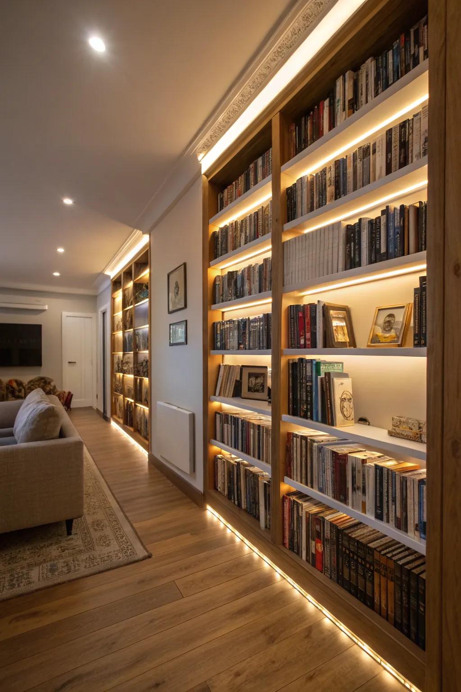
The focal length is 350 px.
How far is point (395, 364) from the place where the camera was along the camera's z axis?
155 centimetres

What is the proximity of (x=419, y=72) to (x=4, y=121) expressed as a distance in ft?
7.93

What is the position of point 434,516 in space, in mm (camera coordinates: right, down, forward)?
(660, 551, 1121)

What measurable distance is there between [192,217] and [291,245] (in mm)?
1390

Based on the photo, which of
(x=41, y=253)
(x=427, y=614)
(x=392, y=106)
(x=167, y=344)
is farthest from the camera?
(x=41, y=253)

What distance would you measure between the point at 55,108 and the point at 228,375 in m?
2.04

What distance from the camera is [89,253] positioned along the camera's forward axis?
16.9ft

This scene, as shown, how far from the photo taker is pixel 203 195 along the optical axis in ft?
8.84

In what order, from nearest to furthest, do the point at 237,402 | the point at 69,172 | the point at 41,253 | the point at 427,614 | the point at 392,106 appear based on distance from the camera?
the point at 427,614 < the point at 392,106 < the point at 237,402 < the point at 69,172 < the point at 41,253

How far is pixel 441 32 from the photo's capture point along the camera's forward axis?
43.6 inches

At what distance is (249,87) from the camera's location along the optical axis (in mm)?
1962

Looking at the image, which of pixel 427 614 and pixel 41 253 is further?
pixel 41 253

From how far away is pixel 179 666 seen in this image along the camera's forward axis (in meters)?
1.35

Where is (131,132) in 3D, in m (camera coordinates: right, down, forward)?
(-0.68, -1.47, 2.39)

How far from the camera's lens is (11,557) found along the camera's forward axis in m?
2.08

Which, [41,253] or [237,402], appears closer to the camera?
[237,402]

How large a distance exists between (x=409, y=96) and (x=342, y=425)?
1.38 metres

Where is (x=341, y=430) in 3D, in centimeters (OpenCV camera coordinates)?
(49, 37, 153)

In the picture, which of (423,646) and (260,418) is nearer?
(423,646)

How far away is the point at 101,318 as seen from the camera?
7297 millimetres

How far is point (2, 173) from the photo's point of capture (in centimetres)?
291

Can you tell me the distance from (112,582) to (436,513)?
1.66m

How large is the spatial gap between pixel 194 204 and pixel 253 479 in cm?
219
